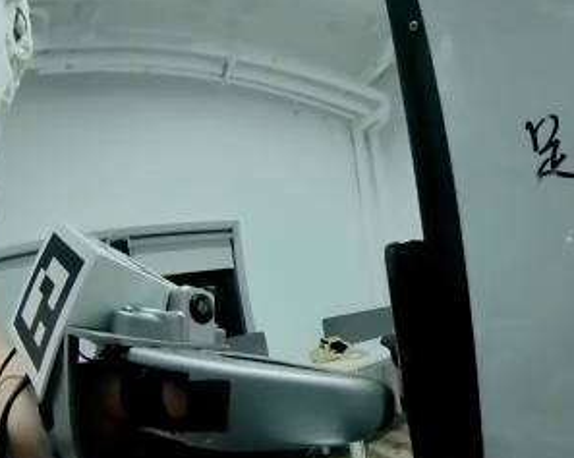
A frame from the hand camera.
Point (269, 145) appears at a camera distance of 99.8 inches.
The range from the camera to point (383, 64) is 96.6 inches.
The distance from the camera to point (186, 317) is 6.5 inches.
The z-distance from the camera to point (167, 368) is 4.1 inches.
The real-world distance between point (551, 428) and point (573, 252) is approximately 2.9 inches.
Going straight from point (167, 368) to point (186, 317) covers 2.4 inches.
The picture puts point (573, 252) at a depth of 2.7 inches.
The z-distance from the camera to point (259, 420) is 3.7 inches.
